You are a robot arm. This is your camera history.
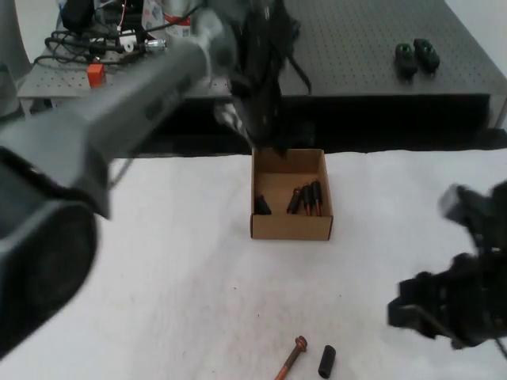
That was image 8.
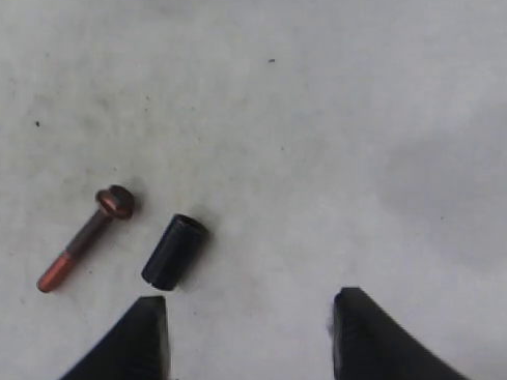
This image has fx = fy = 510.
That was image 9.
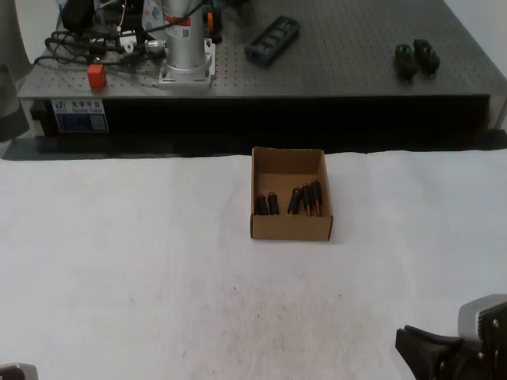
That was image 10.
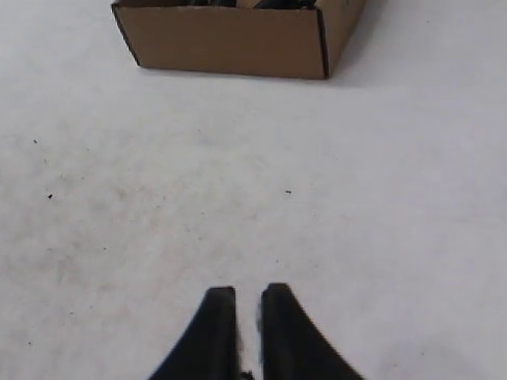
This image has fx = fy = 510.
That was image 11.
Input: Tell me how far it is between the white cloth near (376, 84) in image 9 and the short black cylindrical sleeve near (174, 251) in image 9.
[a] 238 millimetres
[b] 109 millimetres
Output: b
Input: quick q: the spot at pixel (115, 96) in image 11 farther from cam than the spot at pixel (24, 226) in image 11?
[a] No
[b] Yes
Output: b
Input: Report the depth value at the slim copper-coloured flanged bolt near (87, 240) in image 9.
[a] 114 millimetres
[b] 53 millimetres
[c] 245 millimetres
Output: c
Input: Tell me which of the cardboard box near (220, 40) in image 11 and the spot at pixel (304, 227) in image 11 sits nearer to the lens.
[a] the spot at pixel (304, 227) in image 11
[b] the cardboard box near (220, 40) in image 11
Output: a
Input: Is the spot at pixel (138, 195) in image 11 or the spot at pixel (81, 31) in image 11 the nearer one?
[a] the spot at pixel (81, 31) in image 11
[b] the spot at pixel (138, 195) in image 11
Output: b
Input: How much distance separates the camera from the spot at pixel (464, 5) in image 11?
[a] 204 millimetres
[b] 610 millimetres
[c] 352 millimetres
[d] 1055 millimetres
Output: c
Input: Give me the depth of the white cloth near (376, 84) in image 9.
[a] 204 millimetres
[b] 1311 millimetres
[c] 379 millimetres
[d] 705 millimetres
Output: a
